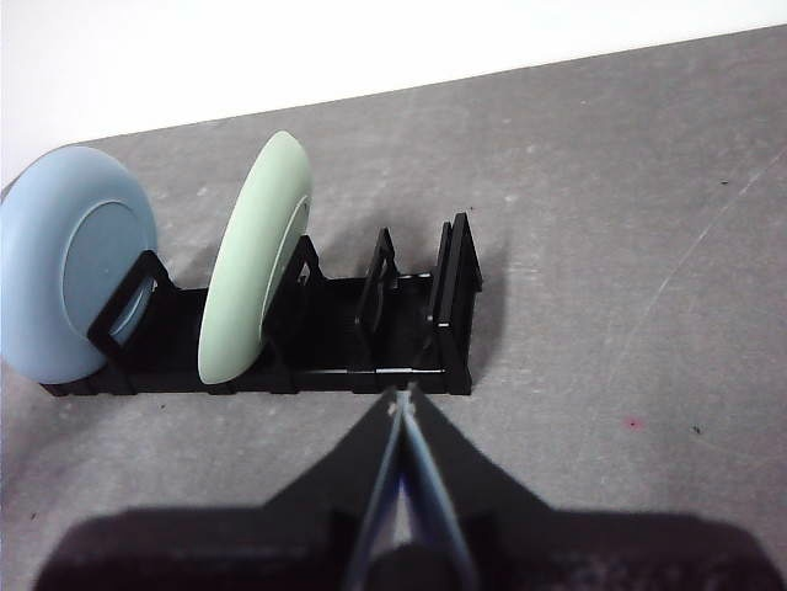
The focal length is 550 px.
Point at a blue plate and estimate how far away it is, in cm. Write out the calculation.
Pixel: (75, 214)
Edge pixels: (78, 147), (78, 378)
Apparent size = 378 - 147 = 231 px
True size ≈ 19.1 cm
Distance from the camera = focal length × true size / apparent size = 550 × 19.1 / 231 = 45.5 cm
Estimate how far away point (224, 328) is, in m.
0.348
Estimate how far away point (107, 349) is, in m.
0.471
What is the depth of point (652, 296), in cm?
42.7
